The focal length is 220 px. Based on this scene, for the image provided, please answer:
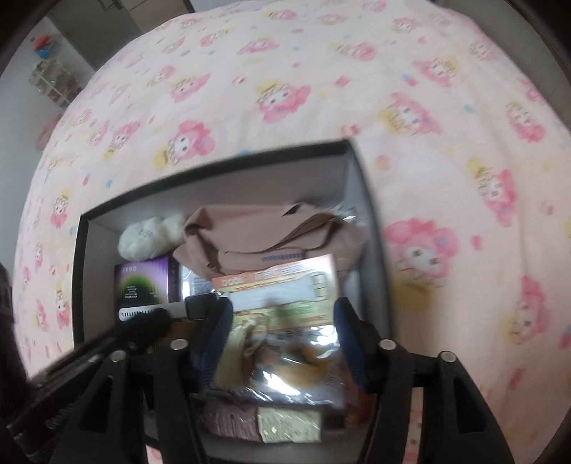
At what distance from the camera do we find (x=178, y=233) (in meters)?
0.219

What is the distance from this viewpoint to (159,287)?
0.213 meters

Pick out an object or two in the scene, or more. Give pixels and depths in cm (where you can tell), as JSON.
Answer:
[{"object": "shiny bag", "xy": [286, 368]}, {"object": "brown cloth", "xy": [257, 232]}, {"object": "orange card", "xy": [278, 279]}, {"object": "purple box", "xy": [146, 282], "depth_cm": 21.7}, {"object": "white fluffy ball", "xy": [150, 236], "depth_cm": 20.9}]

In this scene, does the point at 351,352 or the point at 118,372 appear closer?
the point at 118,372

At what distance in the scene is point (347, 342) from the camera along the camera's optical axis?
0.092 meters

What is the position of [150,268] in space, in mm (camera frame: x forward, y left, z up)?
(220, 154, -27)

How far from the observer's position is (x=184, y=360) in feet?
0.238

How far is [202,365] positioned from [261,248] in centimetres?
12.8

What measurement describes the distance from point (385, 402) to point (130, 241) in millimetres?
269

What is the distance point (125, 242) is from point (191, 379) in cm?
21.7

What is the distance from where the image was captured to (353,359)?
8.3 centimetres

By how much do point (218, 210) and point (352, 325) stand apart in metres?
0.162

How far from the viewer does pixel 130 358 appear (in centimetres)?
6.9

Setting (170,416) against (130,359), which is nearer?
(170,416)

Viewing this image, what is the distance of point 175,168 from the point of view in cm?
28.5

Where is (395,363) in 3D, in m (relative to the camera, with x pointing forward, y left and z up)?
(0.067, -0.042, -0.045)

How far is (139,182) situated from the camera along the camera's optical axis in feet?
0.961
